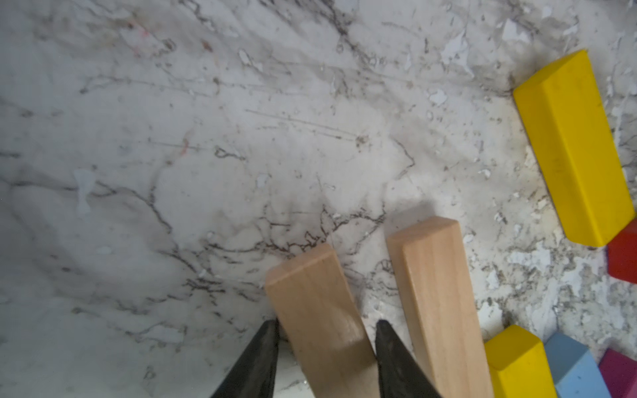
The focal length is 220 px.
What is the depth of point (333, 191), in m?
0.10
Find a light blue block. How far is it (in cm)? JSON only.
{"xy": [578, 380], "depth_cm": 12.5}
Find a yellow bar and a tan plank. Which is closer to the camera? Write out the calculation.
Yellow bar: pixel (558, 100), depth ≈ 10.3 cm
Tan plank: pixel (306, 285), depth ≈ 8.2 cm
Comparison: 8.2 < 10.3
Closer to the camera: tan plank
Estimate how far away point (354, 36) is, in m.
0.09
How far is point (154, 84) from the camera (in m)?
0.08
